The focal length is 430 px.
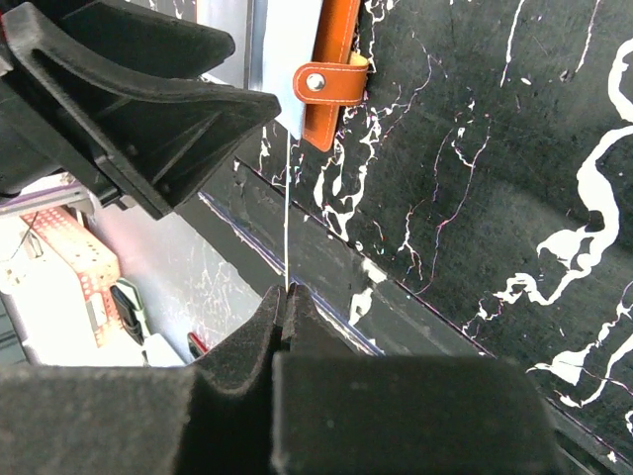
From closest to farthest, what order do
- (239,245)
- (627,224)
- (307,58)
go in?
(627,224), (307,58), (239,245)

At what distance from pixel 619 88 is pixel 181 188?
190 millimetres

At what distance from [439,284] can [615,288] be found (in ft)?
0.288

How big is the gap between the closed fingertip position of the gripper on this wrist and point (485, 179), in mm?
118

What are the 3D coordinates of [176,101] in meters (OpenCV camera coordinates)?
(-0.059, -0.057, 0.180)

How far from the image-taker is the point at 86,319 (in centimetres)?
79.3

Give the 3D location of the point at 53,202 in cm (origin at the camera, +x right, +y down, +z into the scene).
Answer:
(-48.7, -6.5, 78.2)

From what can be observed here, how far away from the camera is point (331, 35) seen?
0.774ft

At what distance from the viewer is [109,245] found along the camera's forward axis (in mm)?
809

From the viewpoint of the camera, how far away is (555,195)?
18.6 centimetres

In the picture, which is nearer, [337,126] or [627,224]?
[627,224]

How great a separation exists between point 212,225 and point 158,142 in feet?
0.824

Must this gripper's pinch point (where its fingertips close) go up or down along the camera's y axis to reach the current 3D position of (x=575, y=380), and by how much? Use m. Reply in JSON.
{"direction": "down", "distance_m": 0.049}

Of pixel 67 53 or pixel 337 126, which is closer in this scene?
pixel 67 53

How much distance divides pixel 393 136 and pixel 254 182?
0.513 ft

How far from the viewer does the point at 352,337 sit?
1.061 feet

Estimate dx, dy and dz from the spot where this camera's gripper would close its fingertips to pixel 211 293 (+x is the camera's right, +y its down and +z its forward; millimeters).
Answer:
(-116, 47, 359)

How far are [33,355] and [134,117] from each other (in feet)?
8.911

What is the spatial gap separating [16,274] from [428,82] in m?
1.452

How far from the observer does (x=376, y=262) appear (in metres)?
0.281

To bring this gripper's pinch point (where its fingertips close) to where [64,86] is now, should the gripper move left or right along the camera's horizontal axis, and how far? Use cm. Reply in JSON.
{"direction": "left", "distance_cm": 7.7}

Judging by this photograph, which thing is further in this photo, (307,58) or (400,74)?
(307,58)

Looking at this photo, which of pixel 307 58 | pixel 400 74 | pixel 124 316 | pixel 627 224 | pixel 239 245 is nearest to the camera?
pixel 627 224

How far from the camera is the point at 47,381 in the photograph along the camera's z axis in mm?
33

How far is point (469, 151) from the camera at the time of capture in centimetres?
20.8

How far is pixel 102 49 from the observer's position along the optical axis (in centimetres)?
21.7

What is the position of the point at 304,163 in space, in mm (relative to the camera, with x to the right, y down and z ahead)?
(-9, -52, 303)
